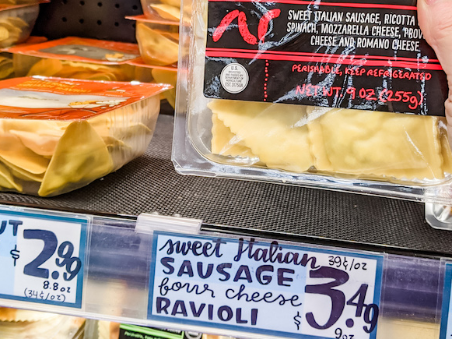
the orange label on package @ (81,51) len:
0.116 m
real distance the plastic ravioli package @ (76,60) to the orange label on package @ (81,51):
0.025 m
camera-to-orange label on package @ (81,51) distance:
0.701 m
